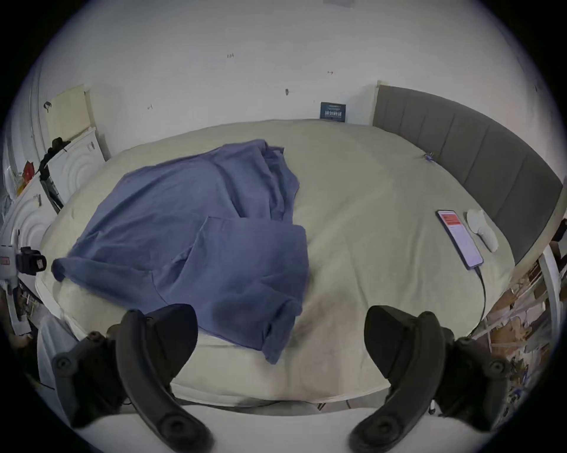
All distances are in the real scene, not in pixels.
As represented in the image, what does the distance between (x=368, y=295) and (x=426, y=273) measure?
118 mm

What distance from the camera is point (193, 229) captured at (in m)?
0.278

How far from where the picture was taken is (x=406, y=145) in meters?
0.532

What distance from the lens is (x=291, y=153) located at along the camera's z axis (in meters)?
0.465

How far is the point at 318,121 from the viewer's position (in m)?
0.824

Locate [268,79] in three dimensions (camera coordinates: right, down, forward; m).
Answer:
(-0.091, -0.899, 0.758)

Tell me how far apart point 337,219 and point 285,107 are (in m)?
0.980

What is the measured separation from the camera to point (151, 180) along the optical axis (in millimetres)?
353

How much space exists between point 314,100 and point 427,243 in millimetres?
1057

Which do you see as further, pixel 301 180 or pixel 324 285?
pixel 301 180

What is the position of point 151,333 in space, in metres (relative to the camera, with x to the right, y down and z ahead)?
(-0.062, 0.050, 0.052)

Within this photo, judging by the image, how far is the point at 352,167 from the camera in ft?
1.310

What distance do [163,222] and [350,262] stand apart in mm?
342

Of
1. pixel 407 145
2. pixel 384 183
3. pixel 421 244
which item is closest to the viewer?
pixel 421 244

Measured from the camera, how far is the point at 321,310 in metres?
0.184

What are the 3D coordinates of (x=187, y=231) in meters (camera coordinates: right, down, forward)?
(-0.176, 0.009, 0.274)

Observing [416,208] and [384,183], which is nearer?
[416,208]

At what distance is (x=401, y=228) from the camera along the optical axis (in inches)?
10.31

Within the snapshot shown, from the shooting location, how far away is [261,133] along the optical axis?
0.645 metres

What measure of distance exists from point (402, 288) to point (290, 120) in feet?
3.271

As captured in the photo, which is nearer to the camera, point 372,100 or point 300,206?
point 300,206

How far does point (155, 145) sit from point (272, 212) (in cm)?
101.5

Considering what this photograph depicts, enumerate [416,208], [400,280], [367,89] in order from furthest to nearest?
[367,89] > [416,208] > [400,280]
